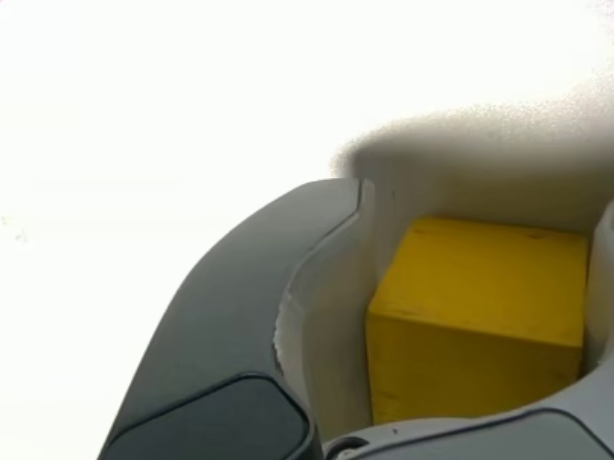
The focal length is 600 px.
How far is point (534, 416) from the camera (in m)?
0.062
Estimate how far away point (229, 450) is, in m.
0.067
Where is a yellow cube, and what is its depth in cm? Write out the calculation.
Location: (474, 319)
Edge pixels: (367, 318), (582, 330)
Size in the image = sqrt((582 - 367)^2 + (330 - 318)^2) = 215 px
Actual size: about 3.9 cm
Depth = focal length * actual size / size in the image = 600 * 3.9 / 215 = 10.9 cm
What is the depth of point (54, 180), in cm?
18.4
